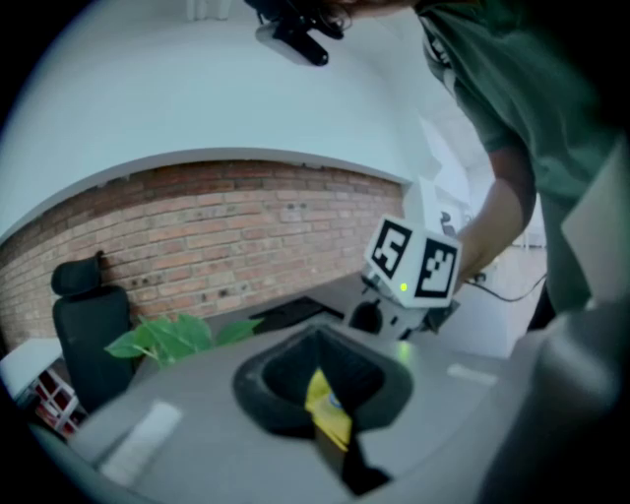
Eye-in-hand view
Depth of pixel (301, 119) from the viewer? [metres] 0.568 m
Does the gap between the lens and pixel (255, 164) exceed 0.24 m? yep
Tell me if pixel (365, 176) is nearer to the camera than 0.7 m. nope
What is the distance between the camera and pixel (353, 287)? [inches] 27.2 in
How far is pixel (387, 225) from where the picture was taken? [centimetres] 14.6 cm
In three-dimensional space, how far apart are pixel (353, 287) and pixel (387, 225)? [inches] 23.2 in
